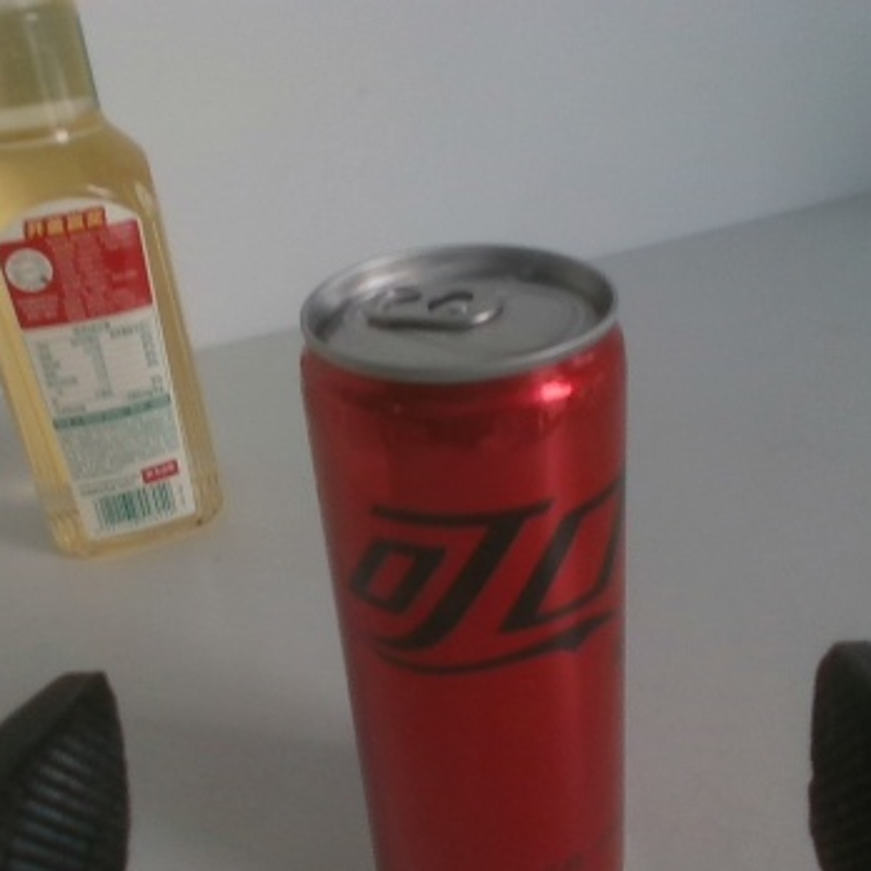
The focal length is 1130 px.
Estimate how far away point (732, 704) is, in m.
0.308
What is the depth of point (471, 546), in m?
0.183
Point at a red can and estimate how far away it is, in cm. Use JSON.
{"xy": [464, 364], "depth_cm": 17.3}
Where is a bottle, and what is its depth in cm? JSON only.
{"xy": [46, 178], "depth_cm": 32.0}
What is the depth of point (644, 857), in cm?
26.8
